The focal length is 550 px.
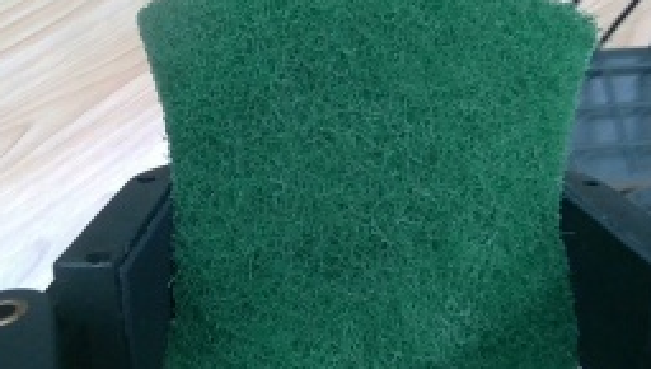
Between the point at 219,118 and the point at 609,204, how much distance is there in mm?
56

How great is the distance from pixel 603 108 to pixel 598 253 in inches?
8.35

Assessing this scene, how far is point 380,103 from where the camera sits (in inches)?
2.86

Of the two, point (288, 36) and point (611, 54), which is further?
point (611, 54)

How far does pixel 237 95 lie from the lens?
2.83 inches

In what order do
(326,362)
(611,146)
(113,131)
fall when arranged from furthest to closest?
1. (113,131)
2. (611,146)
3. (326,362)

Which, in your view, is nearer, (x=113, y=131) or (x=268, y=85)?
(x=268, y=85)

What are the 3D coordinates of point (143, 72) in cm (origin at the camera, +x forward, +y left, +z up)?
(29.7, 9.9, 6.1)

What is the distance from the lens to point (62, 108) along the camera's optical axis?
287 millimetres

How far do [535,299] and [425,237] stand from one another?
0.057 ft

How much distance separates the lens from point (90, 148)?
0.918 feet

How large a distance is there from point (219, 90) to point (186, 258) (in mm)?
23

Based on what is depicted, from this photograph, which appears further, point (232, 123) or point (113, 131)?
point (113, 131)

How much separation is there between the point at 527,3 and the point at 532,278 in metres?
0.04

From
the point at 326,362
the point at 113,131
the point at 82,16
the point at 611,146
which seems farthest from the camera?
the point at 82,16

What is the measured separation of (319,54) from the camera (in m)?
0.07

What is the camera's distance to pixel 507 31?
0.07 meters

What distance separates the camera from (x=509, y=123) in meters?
0.07

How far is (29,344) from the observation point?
5.7cm

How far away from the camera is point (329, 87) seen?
7.2 cm

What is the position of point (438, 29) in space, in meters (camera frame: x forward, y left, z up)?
(0.074, -0.015, 0.021)

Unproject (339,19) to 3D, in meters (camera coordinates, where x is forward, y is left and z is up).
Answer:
(0.073, -0.002, 0.022)
